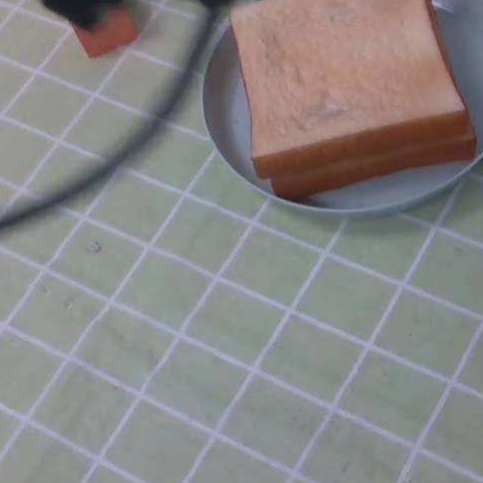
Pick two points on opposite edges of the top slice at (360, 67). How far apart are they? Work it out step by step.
Physical span ≈ 11.0 cm
Endpoints: (247, 94), (442, 48)
Apparent span = √((442 − 247)² + (94 − 48)²) = 200 px
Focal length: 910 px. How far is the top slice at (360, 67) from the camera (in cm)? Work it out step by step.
Depth = focal length × physical span / apparent span = 910 × 11.0 / 200 = 50.0 cm
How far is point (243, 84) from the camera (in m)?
0.561
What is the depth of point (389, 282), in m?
0.490
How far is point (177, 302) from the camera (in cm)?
50.5
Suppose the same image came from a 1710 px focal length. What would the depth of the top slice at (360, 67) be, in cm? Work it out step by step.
Depth = focal length × physical span / apparent span = 1710 × 11.0 / 200 = 94.0 cm
